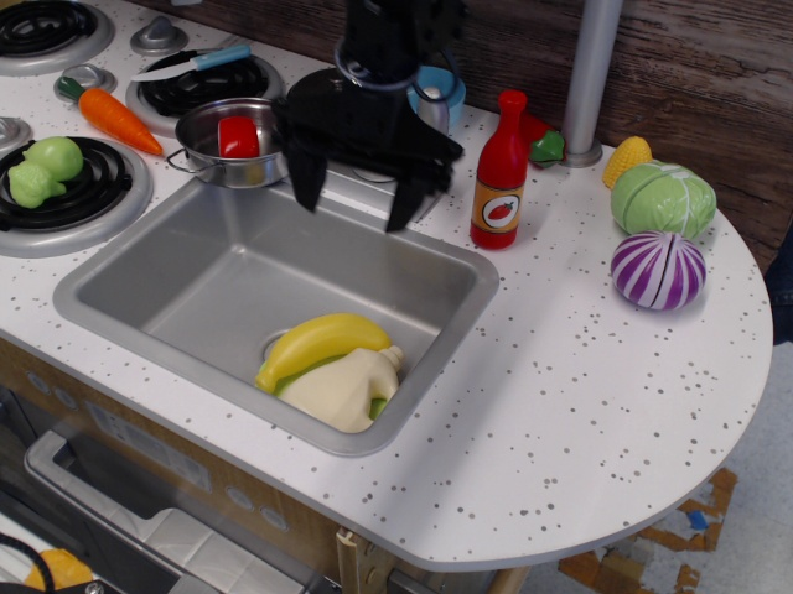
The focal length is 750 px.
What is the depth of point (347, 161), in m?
0.410
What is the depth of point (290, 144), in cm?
39.7
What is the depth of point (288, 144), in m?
0.398
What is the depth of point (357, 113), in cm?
37.0
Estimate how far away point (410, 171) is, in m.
0.403
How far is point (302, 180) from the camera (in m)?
0.417
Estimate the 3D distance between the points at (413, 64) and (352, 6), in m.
0.041
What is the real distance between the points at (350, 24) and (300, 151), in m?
0.082
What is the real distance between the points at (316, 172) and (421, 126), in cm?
7.2
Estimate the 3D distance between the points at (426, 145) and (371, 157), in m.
0.033
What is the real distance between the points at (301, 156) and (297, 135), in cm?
1.1
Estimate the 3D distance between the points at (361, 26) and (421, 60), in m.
0.031
